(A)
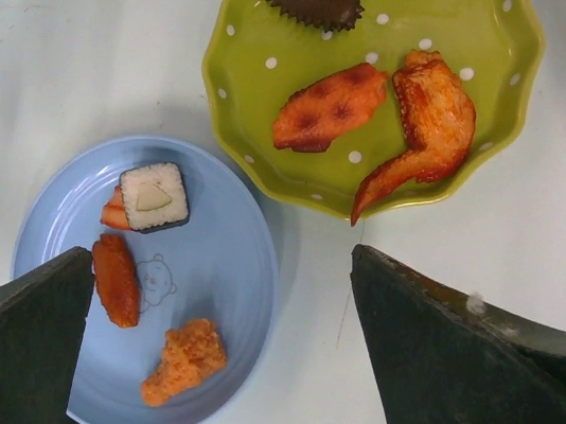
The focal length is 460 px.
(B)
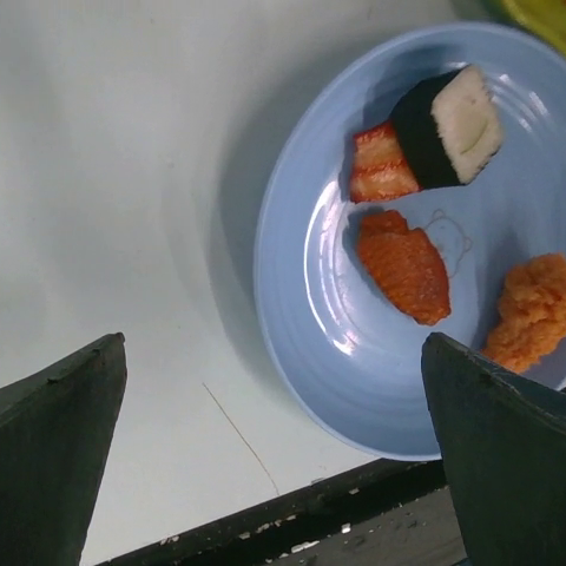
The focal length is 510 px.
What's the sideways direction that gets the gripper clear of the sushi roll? left
